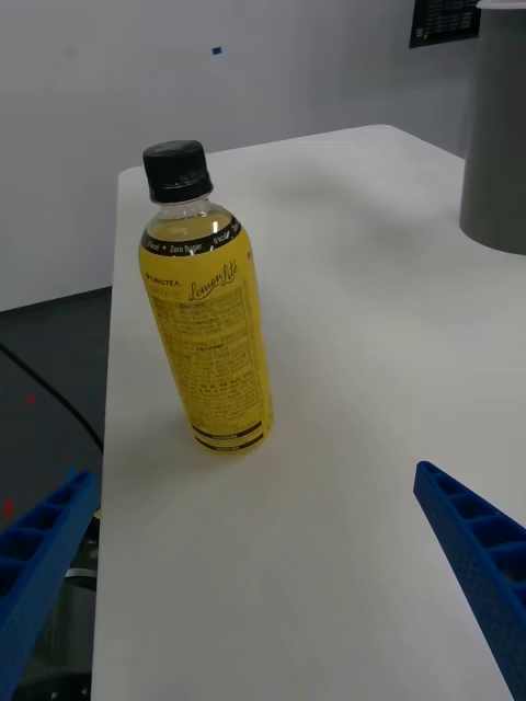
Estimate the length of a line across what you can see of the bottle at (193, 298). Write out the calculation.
Physical size ≈ 5.9 cm
Endpoints: (152, 306), (255, 288)
Size in the image = sqrt((255 - 152)^2 + (306 - 288)^2) = 105 px
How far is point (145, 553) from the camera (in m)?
0.258
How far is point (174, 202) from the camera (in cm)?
20.7
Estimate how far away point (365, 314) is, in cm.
43.1
